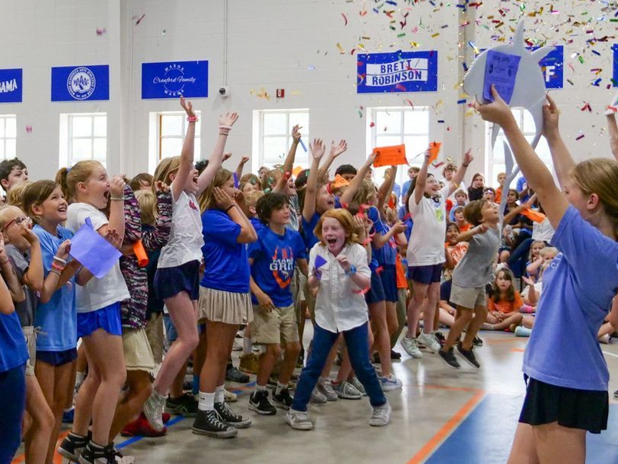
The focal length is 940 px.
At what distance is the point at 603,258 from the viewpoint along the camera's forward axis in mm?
3188

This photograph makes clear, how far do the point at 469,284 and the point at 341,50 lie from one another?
24.3ft

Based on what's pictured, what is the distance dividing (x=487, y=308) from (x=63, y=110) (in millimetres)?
9930

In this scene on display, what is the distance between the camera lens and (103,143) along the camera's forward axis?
16678mm

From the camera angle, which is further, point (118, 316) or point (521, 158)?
point (118, 316)

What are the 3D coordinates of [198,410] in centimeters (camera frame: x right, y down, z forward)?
(-70, 112, 596)

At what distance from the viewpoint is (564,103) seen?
14.0 meters

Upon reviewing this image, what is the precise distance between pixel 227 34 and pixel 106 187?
11551 millimetres

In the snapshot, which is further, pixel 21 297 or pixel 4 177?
pixel 4 177

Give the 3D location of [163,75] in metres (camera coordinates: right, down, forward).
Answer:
(-2.55, -2.74, 16.25)

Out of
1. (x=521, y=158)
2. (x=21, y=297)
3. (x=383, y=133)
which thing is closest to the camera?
(x=521, y=158)

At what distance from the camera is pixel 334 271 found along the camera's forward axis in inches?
236

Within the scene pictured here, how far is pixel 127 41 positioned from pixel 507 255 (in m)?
8.20

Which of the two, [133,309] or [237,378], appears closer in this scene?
[133,309]

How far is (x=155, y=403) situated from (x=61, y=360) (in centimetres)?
163

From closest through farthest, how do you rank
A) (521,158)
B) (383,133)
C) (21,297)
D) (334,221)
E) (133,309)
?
(521,158) → (21,297) → (133,309) → (334,221) → (383,133)

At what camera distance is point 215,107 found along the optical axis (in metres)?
16.0

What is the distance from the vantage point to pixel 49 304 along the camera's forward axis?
433 centimetres

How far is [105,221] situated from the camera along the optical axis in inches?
186

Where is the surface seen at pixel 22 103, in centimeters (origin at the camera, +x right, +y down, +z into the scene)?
(-533, -238, 1699)

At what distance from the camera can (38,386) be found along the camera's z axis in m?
4.21

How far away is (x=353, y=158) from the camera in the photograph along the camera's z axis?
15.2 m

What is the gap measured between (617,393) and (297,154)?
9759 mm
